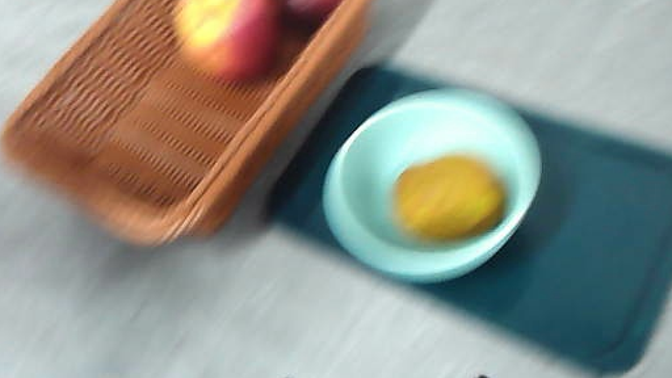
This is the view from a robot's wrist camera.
The breadth of the brown-yellow fruit at (449,198) is about 6.9 centimetres.
In the real scene, the brown-yellow fruit at (449,198) and the mint-teal bowl at (347,198) are separated by 6.4 centimetres, point to point.
